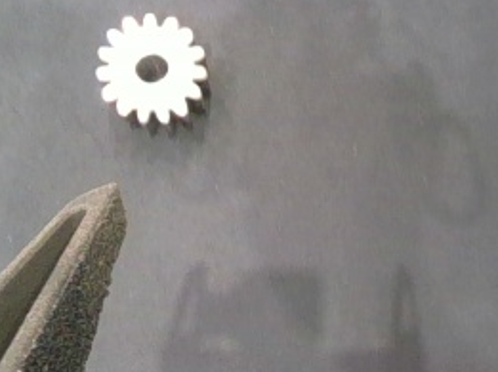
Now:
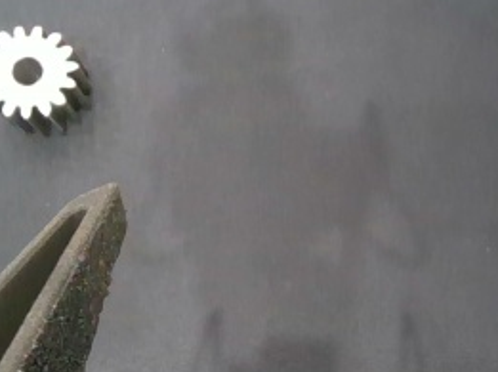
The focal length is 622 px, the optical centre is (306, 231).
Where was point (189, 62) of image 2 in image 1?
[320, 82]
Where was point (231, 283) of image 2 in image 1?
[319, 331]
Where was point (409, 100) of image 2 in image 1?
out of view
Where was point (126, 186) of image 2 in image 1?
[229, 205]
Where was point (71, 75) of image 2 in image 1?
[197, 82]
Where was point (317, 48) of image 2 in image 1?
[458, 95]
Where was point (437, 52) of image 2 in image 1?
out of view
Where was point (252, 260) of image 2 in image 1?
[345, 312]
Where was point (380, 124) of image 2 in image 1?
out of view
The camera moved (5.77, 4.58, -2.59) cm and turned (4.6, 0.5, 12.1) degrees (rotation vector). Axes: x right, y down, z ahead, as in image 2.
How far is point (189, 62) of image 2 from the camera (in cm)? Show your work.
Same point in image 1: (320, 82)
Lens distortion: small
With the camera's turn undone = (320, 82) rotated by (-4.6, -0.5, -12.1) degrees = (289, 134)
Disparity in x = 289 - 189 = 100 px
Pixels from centre = 289 - 306 = -17 px
Depth = (focal length * move right - pixels from centre * move ahead) / disparity = (622 * 5.77 - (-17) * (-2.59)) / 100 = (3588.94 - 44.03) / 100 = 3544.91 / 100 = 35.4 cm
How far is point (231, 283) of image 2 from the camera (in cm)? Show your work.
Same point in image 1: (319, 331)
Lens distortion: small
With the camera's turn undone = (319, 331) rotated by (-4.6, -0.5, -12.1) degrees = (340, 378)
Disparity in x = 340 - 231 = 109 px
Pixels from centre = 340 - 306 = 34 px
Depth = (focal length * move right - pixels from centre * move ahead) / disparity = (622 * 5.77 - 34 * (-2.59)) / 109 = (3588.94 - (-88.06)) / 109 = 3677 / 109 = 33.7 cm
